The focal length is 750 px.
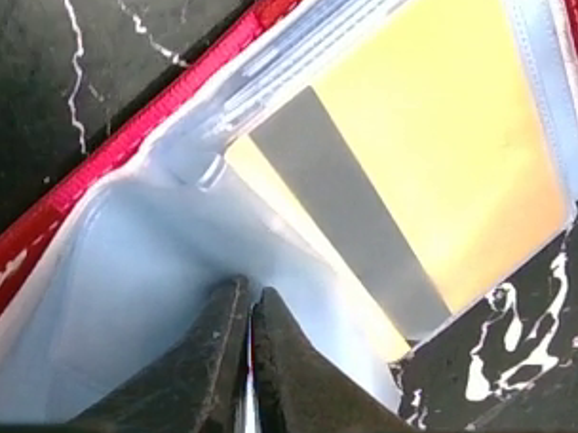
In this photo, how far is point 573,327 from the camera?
250 mm

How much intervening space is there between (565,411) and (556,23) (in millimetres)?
187

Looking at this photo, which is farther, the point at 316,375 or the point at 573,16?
the point at 573,16

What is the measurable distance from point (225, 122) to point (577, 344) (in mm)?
185

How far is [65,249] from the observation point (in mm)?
120

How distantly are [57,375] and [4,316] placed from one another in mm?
13

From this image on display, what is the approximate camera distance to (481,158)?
0.163m

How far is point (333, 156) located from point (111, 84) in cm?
4.5

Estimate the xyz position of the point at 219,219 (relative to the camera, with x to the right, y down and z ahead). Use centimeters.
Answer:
(-1.2, 0.0, 13.1)

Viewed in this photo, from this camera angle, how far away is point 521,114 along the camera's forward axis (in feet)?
0.533

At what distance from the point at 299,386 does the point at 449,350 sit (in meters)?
0.130

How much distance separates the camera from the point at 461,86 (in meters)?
0.147

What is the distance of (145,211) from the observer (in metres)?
0.124

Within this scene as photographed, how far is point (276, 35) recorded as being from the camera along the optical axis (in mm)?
120

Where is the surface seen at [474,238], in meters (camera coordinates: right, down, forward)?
(0.044, 0.005, 0.178)

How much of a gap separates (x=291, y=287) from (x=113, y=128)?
4.9 cm

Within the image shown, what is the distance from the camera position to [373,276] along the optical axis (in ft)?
0.538

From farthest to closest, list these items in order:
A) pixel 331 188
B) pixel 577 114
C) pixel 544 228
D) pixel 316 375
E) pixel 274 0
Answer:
pixel 544 228 → pixel 577 114 → pixel 331 188 → pixel 274 0 → pixel 316 375

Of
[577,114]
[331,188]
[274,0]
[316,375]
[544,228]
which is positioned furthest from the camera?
[544,228]

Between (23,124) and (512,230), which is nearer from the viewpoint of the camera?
(23,124)

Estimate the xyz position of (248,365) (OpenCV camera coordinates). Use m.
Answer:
(-0.006, 0.023, 0.114)

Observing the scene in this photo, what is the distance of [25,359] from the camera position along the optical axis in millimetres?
122

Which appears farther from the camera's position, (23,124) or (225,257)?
(225,257)
